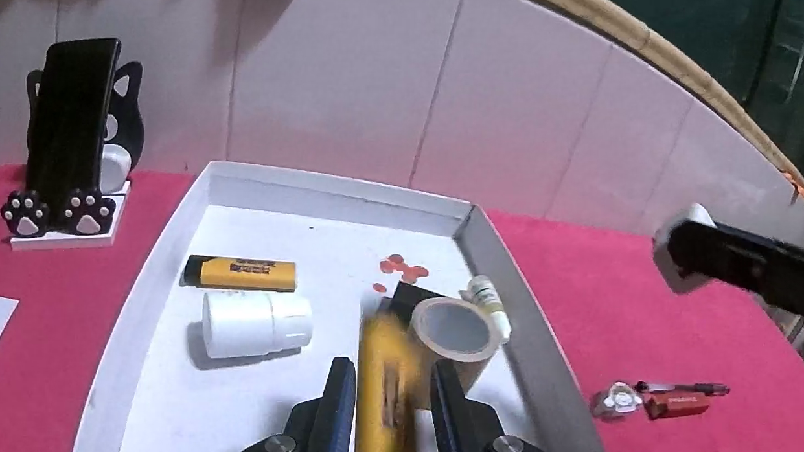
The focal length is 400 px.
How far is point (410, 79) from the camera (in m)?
0.348
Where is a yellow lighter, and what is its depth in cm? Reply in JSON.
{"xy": [243, 272], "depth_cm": 25.1}
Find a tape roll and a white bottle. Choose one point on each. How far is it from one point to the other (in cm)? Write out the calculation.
Tape roll: pixel (449, 333), depth ≈ 21.1 cm
White bottle: pixel (252, 326), depth ≈ 19.6 cm
Difference across the image ≈ 10.2 cm
Depth difference = 21.1 - 19.6 = 1.5 cm
Straight-line distance = sqrt(difference across the image^2 + depth difference^2) = sqrt(10.2^2 + 1.5^2) = 10.3 cm
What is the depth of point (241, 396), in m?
0.196
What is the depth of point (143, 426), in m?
0.163
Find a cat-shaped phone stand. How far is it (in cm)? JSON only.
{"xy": [78, 158], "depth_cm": 23.0}
